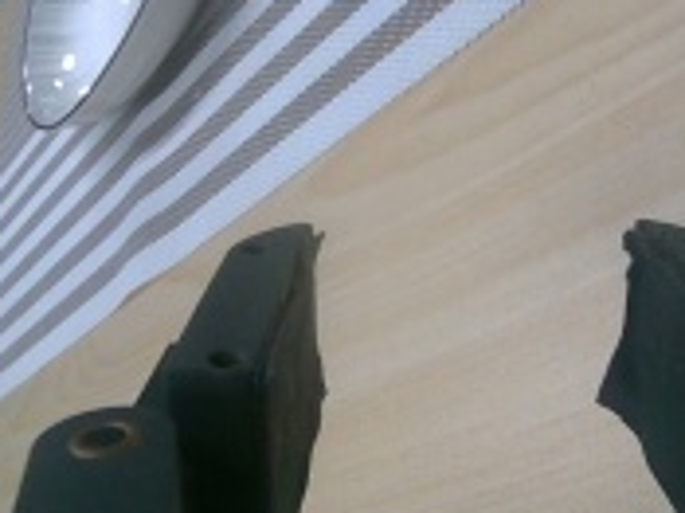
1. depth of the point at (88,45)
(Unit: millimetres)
about 394 millimetres
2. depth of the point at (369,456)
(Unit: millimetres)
about 202 millimetres
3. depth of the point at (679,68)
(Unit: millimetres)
about 154 millimetres
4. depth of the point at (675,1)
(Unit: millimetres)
about 157 millimetres
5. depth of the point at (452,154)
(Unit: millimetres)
about 201 millimetres
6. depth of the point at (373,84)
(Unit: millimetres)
about 231 millimetres
